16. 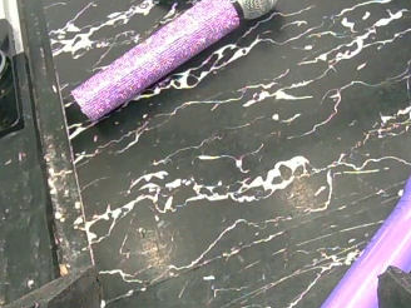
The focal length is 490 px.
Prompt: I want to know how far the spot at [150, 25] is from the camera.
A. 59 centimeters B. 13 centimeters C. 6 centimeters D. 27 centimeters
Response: A.

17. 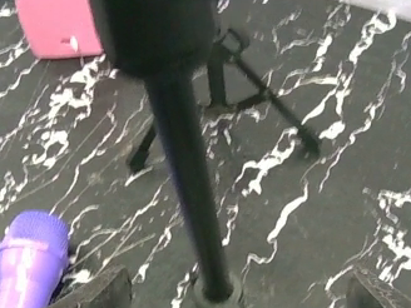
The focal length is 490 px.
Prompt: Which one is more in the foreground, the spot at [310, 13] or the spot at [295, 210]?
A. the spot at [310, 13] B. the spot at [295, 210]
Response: B.

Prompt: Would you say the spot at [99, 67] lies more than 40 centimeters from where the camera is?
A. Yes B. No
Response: A.

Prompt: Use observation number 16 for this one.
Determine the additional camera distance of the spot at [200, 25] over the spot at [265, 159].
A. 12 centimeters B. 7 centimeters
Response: B.

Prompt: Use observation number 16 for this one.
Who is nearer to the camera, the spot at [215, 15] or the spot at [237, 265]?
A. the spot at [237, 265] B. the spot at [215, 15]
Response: A.

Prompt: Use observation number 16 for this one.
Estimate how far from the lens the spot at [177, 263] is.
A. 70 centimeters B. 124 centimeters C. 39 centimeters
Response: C.

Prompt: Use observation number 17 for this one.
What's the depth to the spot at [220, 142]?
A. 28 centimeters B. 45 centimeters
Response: B.

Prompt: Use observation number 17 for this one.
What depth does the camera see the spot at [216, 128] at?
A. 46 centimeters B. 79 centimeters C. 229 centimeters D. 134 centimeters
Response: A.

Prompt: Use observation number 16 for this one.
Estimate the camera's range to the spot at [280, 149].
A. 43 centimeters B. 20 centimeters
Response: A.

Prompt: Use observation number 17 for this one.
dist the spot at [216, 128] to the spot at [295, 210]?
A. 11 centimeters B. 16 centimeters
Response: A.

